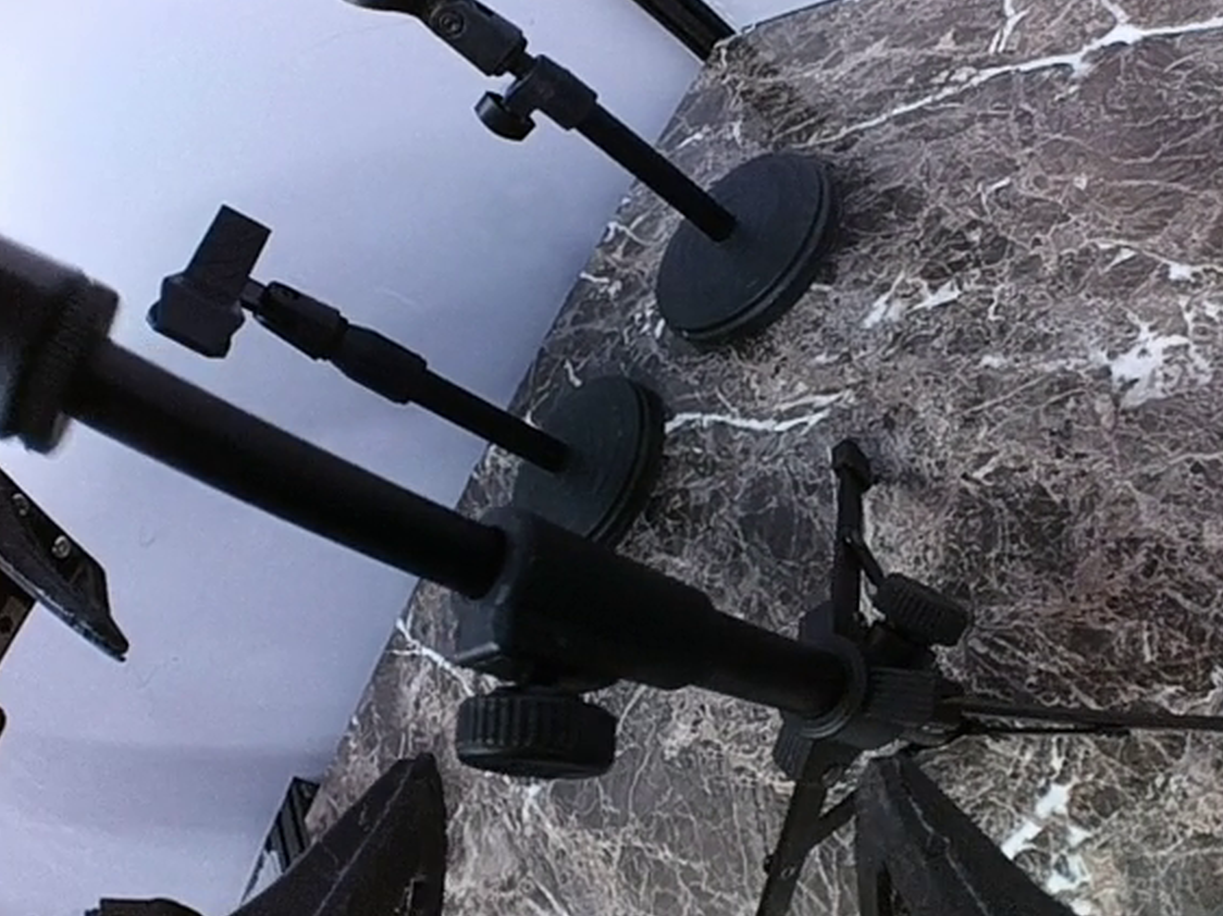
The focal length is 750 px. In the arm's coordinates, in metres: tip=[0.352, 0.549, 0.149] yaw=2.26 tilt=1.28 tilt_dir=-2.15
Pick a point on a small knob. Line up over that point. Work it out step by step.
Small knob: pixel (510, 729)
Going straight down, the gripper lands at: (650, 799)
Error right in the picture ~ -0.003 m
Error up in the picture ~ 0.007 m
Picture right, in the arm's axes = (cos(yaw), sin(yaw)) = (cos(2.26), sin(2.26)) = (-0.636, 0.772)
Picture up, in the arm's axes = (-sin(yaw), cos(yaw)) = (-0.772, -0.636)
Move = error right * picture right + error up * picture up = -0.003 * (-0.636, 0.772) + 0.007 * (-0.772, -0.636) = (-0.003, -0.007) m
Target = tip + move = (0.352, 0.549) + (-0.003, -0.007) = (0.349, 0.542) m
Distance to move = sqrt((-0.003)**2 + (-0.007)**2) = 0.008 m
Lined up to begin with (within 0.02 m)? 0.008 < 0.02, so yes
